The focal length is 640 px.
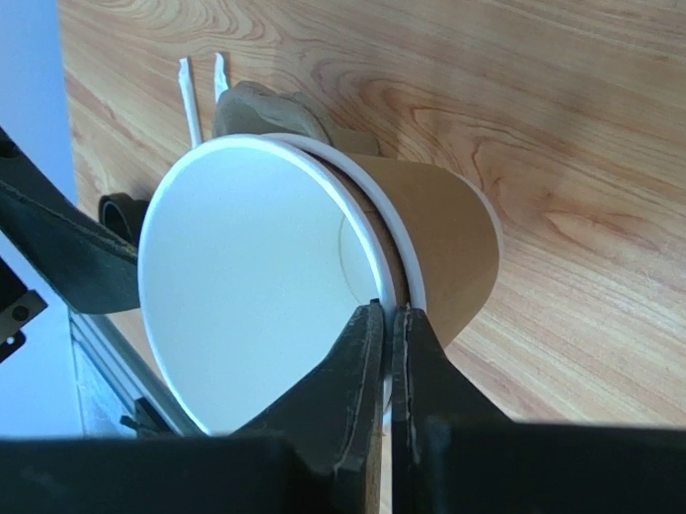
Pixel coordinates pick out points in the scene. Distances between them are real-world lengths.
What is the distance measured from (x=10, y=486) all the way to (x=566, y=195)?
0.242m

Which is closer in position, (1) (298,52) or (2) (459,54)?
(2) (459,54)

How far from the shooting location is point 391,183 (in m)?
0.171

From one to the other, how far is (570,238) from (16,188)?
20.2 cm

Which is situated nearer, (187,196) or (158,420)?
(187,196)

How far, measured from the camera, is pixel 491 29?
25.4 cm

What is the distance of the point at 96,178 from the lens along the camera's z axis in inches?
25.90

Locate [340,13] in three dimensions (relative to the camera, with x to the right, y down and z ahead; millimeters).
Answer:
(-1, -124, 321)

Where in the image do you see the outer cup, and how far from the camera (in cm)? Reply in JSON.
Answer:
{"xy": [457, 242], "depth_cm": 19.0}

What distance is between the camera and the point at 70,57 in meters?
0.627

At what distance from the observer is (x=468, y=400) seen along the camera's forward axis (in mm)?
89

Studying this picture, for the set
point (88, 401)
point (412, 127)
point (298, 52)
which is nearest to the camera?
point (412, 127)

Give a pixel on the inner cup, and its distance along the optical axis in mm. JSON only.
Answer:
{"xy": [252, 271], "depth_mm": 202}

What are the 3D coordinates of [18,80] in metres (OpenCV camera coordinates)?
(-0.330, -0.181, 0.666)

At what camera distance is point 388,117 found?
0.314 m

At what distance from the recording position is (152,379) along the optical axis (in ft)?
2.269

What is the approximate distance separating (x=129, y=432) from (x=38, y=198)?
0.635 meters

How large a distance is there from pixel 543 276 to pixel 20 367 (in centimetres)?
79.2

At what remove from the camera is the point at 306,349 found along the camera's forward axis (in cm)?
20.8
